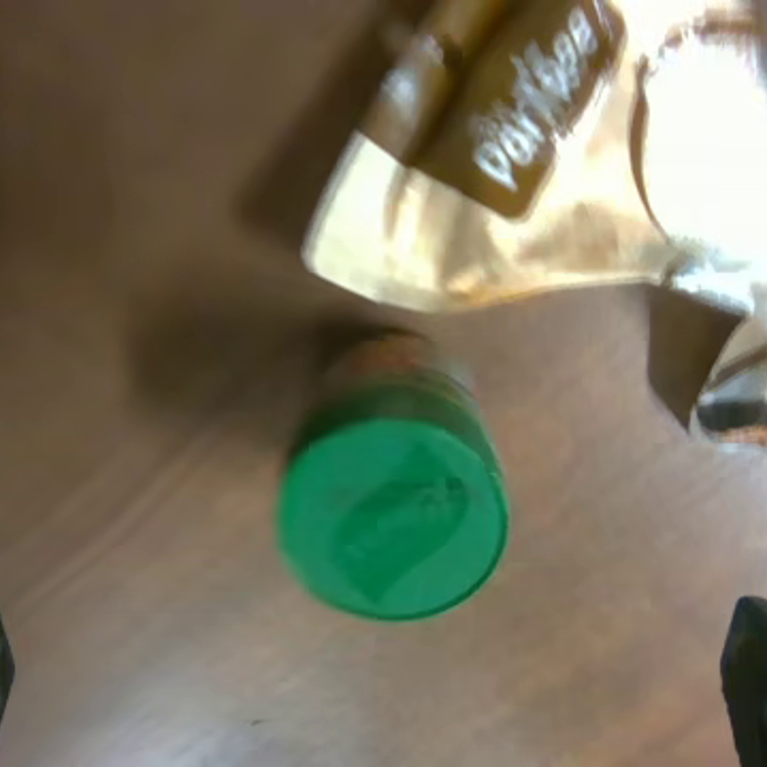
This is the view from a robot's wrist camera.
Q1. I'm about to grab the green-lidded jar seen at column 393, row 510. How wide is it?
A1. 5.8 cm

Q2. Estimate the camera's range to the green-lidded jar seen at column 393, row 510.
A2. 18.9 cm

